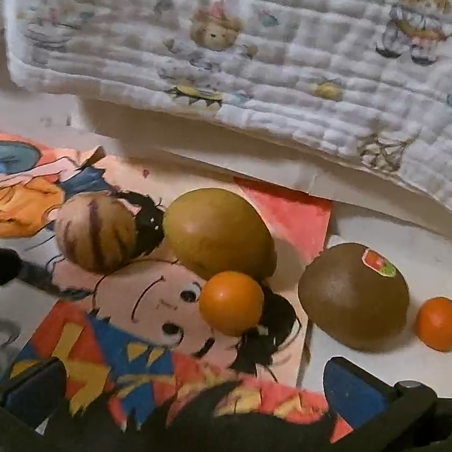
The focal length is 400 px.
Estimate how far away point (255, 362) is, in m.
0.210
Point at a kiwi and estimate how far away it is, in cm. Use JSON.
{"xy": [352, 292], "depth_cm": 20.2}
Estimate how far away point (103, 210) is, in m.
0.234
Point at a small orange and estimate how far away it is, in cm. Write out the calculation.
Position in the image: (233, 297)
Edges: (202, 291), (261, 314)
Size in the image = sqrt((261 - 202)^2 + (314 - 291)^2) = 63 px
Real size: about 3.5 cm
Depth = focal length * real size / size in the image = 400 * 3.5 / 63 = 22.2 cm
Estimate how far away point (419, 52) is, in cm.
18.2
